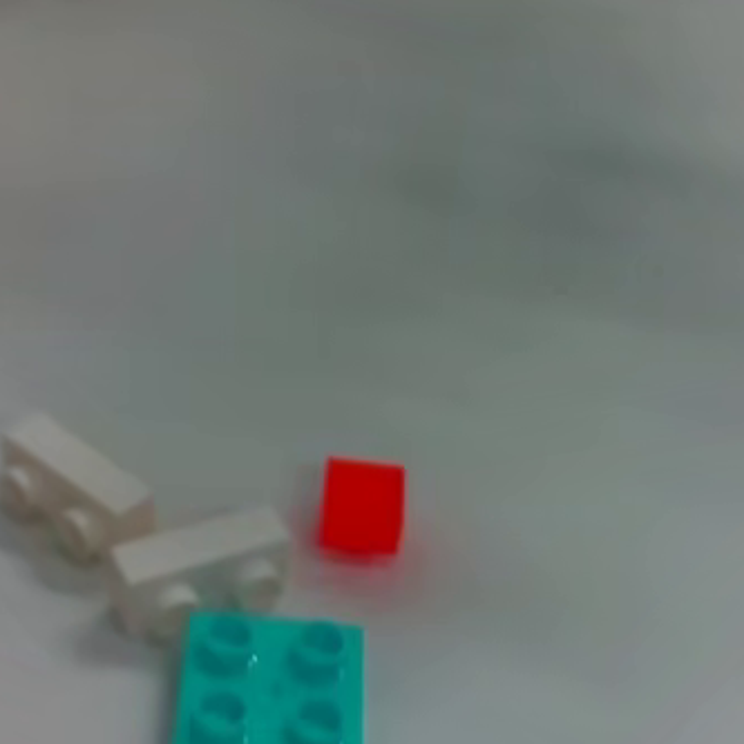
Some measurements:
the red block @ (365,492) width across = 1.5 cm
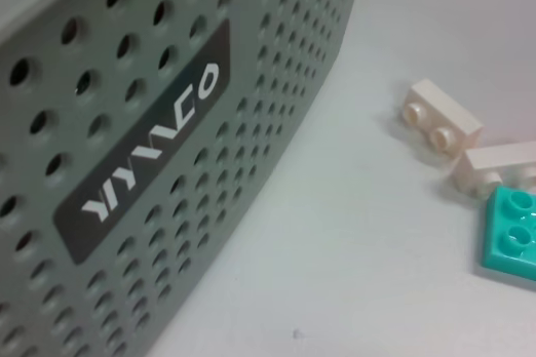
the block @ (452,129) width across = 1.7 cm
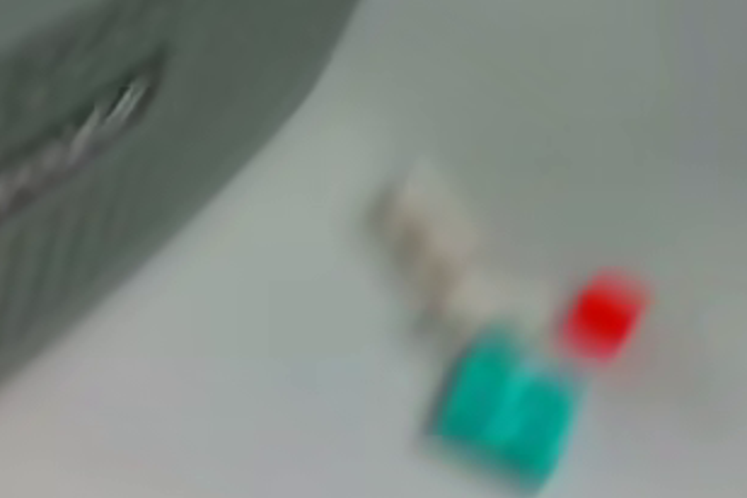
the teal block @ (506,412) width across = 3.3 cm
